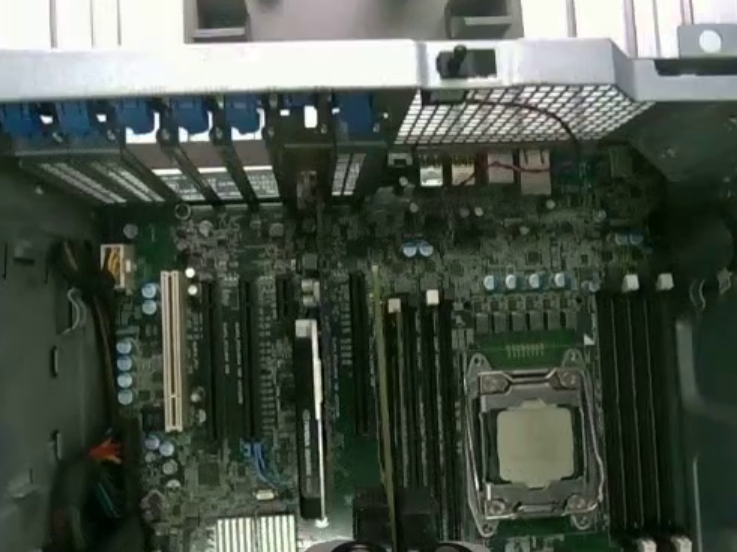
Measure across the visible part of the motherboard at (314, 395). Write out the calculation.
Physical size: about 31.3 cm
Endpoints: (121, 410), (670, 370)
Size in pixels = sqrt((670 - 121)^2 + (410 - 370)^2) = 550 px
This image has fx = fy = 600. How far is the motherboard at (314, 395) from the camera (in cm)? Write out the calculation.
Depth = focal length * physical size / size in pixels = 600 * 31.3 / 550 = 34.1 cm
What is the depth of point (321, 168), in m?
0.27
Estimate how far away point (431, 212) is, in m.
0.34
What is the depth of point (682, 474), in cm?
34.3
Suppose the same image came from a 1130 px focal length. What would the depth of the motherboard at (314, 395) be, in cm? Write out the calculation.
Depth = focal length * physical size / size in pixels = 1130 * 31.3 / 550 = 64.3 cm
